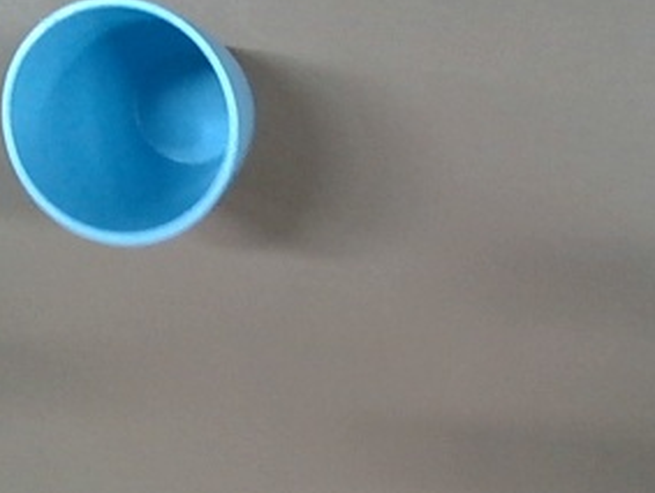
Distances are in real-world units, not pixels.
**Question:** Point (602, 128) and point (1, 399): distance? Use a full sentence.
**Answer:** Point (1, 399) lies at a distance from point (602, 128) of about 30.3 centimetres.

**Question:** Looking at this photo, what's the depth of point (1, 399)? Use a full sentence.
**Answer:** From the lens, point (1, 399) is about 42.6 centimetres away.

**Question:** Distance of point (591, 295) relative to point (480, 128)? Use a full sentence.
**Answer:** The 3D distance between point (480, 128) and point (591, 295) comes to 8.9 centimetres.

